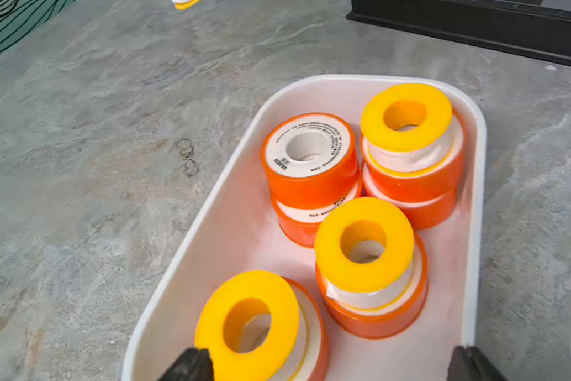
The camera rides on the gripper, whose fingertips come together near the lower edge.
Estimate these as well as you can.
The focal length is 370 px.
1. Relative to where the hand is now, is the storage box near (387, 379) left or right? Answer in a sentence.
With respect to the fingers, the storage box near (387, 379) is located on the right.
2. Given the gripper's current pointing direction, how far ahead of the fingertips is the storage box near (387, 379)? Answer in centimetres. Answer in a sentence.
Along the gripper's pointing direction, the storage box near (387, 379) lies ahead of the fingertips by 7.3 cm.
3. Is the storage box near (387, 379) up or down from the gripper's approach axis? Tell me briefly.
You'd move down.
